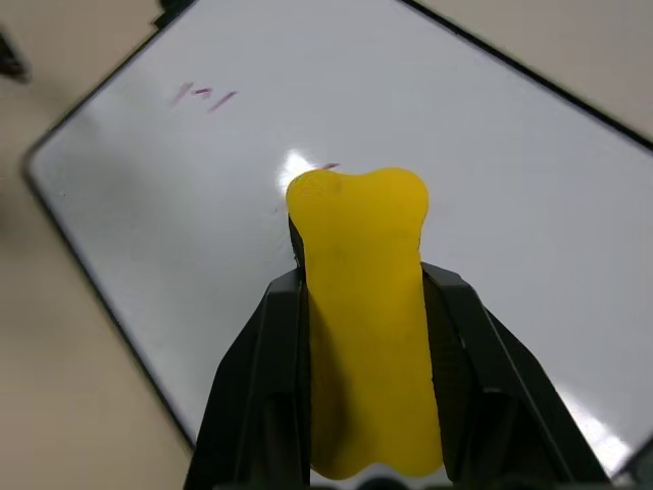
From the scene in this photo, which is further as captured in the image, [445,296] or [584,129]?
[584,129]

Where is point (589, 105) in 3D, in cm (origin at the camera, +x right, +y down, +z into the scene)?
(11.4, -5.9, 16.9)

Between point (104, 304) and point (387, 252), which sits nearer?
point (387, 252)

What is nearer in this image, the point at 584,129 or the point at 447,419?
the point at 447,419

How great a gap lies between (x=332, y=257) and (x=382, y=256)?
1.1cm

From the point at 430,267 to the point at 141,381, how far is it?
0.14m

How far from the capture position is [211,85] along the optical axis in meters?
0.21

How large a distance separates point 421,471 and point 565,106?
0.16m

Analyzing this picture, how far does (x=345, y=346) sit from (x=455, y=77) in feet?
0.49

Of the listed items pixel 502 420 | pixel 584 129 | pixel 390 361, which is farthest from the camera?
pixel 584 129

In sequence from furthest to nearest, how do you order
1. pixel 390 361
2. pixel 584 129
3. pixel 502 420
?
pixel 584 129, pixel 390 361, pixel 502 420

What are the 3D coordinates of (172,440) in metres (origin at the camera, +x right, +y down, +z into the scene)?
(-0.059, 0.078, 0.159)

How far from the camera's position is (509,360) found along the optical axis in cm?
6.6

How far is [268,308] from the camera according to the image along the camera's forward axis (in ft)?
0.26

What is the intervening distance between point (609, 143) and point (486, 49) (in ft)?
0.23

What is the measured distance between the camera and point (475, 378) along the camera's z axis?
0.06 meters

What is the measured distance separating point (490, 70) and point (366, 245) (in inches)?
5.41

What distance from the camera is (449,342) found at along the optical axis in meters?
0.07

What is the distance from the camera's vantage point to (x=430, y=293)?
88mm

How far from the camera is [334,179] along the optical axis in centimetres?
9.8

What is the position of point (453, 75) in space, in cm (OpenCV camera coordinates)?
(6.1, -7.8, 18.4)

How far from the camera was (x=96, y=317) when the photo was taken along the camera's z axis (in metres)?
0.18

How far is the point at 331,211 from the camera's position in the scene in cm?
9.4
